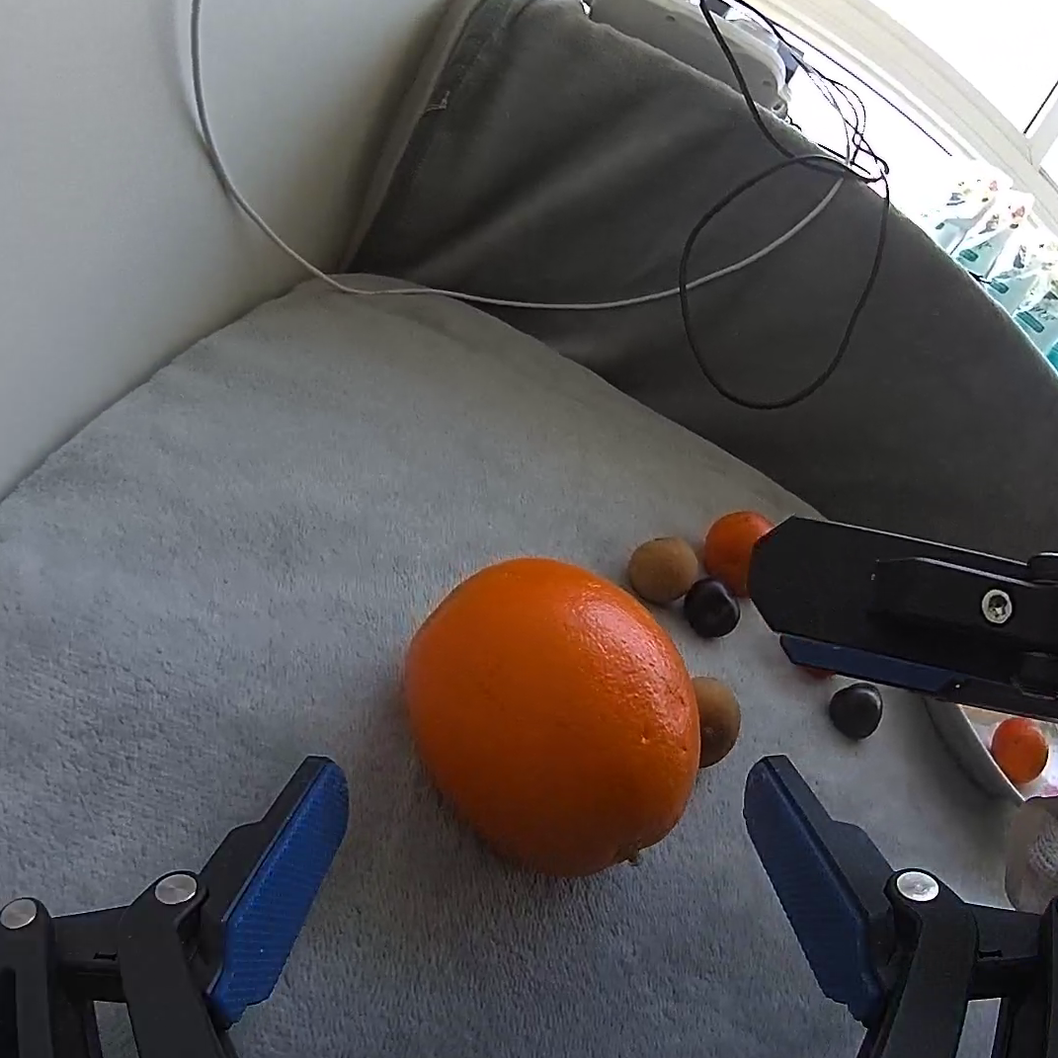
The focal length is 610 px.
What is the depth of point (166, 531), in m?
0.14
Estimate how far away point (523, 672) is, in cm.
11.3
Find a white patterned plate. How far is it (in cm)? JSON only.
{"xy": [970, 755], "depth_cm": 24.1}
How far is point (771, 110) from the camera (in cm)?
25.7
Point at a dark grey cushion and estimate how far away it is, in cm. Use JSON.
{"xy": [610, 192], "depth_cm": 27.6}
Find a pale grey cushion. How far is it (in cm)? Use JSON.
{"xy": [165, 587], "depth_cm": 13.5}
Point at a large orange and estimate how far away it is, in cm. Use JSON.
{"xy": [550, 715], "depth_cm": 11.0}
